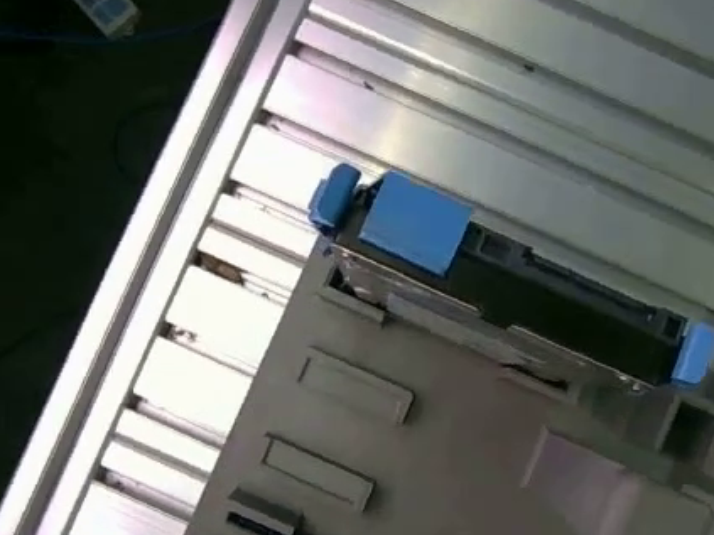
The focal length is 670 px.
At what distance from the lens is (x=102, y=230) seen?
1204 mm

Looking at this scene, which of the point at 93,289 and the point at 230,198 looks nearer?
the point at 230,198

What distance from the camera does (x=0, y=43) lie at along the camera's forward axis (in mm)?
1232

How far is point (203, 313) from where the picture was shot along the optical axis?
13.54 inches

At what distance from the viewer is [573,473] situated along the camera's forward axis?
0.25m

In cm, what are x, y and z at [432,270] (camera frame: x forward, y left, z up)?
(18.1, -2.1, -0.1)

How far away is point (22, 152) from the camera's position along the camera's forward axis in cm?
122.3

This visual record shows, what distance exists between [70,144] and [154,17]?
0.27m

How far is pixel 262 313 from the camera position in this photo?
343mm

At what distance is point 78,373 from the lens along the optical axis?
0.34m

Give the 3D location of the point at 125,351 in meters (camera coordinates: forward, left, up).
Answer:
(0.343, 0.116, -0.043)

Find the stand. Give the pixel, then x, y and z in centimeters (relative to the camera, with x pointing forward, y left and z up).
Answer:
(422,458), at (32.1, -3.2, -9.3)

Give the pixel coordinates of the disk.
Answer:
[505, 297]

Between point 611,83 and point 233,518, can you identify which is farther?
point 611,83

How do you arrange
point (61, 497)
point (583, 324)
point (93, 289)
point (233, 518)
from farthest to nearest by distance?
point (93, 289)
point (61, 497)
point (233, 518)
point (583, 324)

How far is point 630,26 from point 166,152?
0.25 m

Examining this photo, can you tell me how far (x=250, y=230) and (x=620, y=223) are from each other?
18.9cm

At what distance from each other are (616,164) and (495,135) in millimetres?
64

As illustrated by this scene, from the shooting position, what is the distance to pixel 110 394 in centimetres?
34.0

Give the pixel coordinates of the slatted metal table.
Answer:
(622, 70)
